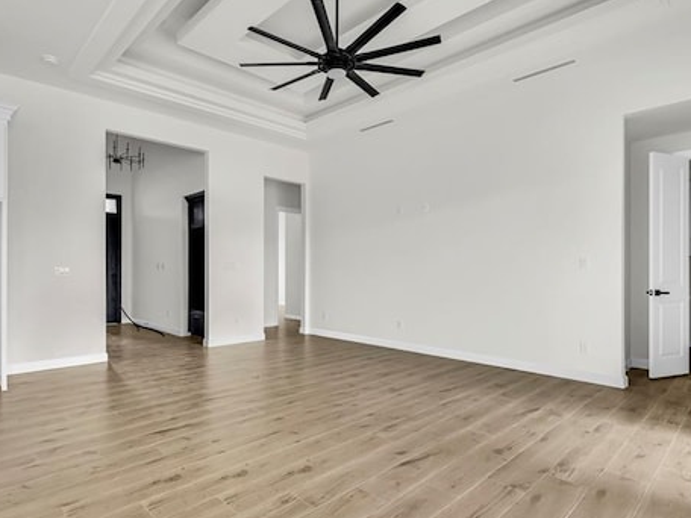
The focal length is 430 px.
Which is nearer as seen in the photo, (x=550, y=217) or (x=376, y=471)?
(x=376, y=471)

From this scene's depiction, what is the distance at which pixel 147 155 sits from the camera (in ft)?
26.1

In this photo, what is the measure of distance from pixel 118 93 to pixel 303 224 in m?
3.70

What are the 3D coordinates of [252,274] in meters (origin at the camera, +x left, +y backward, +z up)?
(1.51, -6.72, -0.26)

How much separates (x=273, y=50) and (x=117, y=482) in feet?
14.3

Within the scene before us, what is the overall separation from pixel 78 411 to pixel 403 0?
4.49 metres

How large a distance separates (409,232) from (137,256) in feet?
18.4

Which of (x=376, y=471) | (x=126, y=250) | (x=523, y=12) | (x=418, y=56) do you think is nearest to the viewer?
(x=376, y=471)

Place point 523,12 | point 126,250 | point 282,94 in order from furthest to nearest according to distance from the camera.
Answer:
point 126,250 > point 282,94 > point 523,12

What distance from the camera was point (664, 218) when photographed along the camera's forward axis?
5055 millimetres

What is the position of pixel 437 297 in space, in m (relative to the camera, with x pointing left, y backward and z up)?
(-1.19, -5.96, -0.53)

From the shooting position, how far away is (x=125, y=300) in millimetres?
8536

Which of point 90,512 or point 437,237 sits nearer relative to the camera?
point 90,512

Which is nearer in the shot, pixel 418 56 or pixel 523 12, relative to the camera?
pixel 523 12

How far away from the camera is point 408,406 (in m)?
3.73

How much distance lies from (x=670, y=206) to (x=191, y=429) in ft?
17.6

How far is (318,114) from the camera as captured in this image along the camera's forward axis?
659 cm

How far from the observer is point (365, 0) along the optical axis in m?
4.00

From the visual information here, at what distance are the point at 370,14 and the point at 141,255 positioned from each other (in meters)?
6.35

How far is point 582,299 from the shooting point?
487cm

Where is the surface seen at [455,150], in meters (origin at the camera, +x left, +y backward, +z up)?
(-1.39, -5.85, 1.41)

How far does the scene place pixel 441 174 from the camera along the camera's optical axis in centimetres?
598

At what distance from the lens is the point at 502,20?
4301 millimetres
